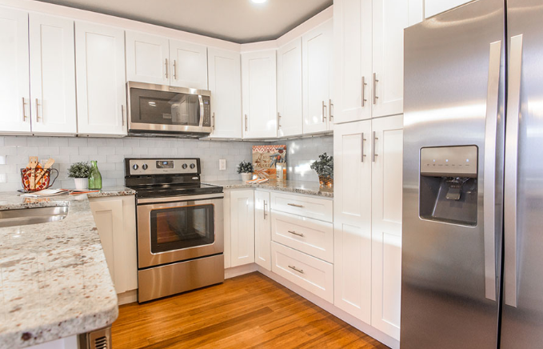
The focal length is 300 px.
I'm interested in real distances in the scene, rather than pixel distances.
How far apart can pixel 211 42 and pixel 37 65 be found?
1464mm

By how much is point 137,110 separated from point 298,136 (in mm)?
1496

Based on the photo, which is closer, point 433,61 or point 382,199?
point 433,61

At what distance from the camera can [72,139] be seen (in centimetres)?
261

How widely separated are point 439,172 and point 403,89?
1.58 ft

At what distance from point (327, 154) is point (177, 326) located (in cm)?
192

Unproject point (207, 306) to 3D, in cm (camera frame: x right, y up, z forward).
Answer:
(-51, -104, 234)

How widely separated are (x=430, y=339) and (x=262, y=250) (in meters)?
1.71

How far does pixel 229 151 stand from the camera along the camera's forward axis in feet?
11.3

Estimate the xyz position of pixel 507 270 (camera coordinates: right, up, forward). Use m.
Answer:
(0.87, -0.35, 1.15)

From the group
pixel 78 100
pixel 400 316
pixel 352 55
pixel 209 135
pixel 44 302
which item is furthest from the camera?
pixel 209 135

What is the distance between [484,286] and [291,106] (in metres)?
2.07

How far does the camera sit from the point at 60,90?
7.62 feet

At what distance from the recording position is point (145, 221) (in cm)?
240

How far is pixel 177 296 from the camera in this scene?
99.7 inches

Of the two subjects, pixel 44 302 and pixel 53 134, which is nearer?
pixel 44 302

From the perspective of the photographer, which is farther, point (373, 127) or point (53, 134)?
point (53, 134)

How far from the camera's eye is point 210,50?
2964 millimetres

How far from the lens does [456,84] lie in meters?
1.29

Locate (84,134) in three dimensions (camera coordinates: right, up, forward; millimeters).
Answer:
(-1586, 335, 2499)

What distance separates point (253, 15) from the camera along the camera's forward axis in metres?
2.65

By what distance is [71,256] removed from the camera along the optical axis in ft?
2.29

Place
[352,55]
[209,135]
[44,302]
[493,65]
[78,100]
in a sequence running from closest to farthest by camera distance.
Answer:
[44,302] < [493,65] < [352,55] < [78,100] < [209,135]
